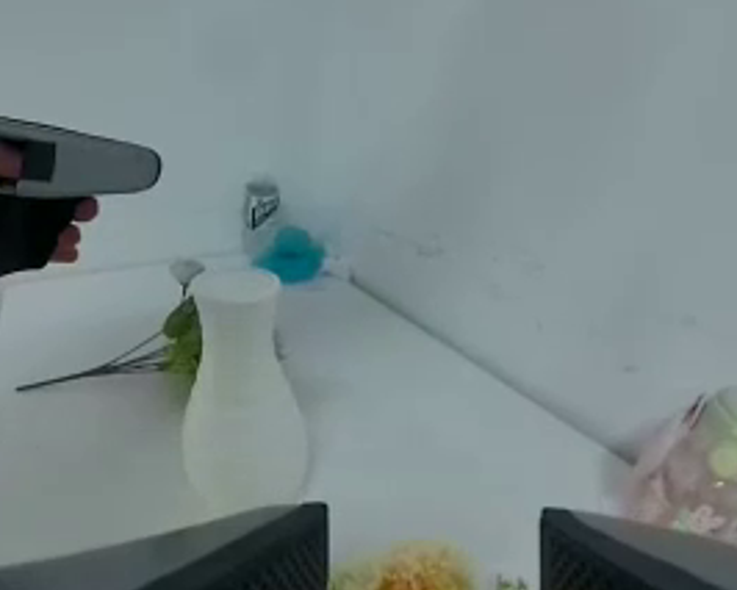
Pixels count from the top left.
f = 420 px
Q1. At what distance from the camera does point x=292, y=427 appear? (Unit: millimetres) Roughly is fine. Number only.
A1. 322

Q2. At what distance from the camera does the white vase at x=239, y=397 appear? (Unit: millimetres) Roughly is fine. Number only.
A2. 285

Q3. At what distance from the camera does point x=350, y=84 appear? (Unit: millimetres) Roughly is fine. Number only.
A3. 760

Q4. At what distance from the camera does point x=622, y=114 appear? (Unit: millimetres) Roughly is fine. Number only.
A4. 379

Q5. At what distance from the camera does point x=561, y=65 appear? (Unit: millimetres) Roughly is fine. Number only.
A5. 426

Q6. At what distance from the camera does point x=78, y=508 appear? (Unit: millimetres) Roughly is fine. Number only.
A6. 307

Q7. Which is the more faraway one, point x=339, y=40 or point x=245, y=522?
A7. point x=339, y=40

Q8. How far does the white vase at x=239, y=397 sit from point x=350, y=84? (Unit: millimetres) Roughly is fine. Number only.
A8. 671

